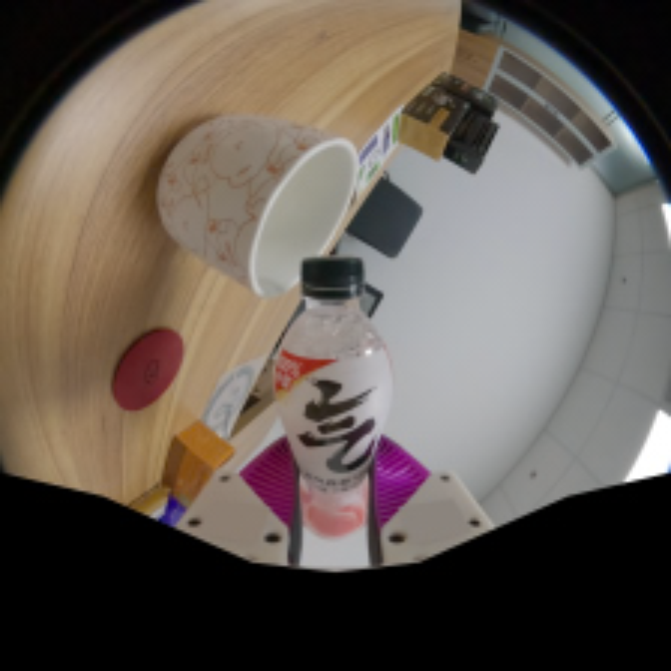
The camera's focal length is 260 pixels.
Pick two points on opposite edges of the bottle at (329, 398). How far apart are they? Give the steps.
True size ≈ 4.4 cm
Edges: (277, 398), (390, 398)
Size in the image = 390 - 277 = 113 px
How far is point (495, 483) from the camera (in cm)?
163.4
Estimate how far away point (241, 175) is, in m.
0.08
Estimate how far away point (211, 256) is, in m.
0.10
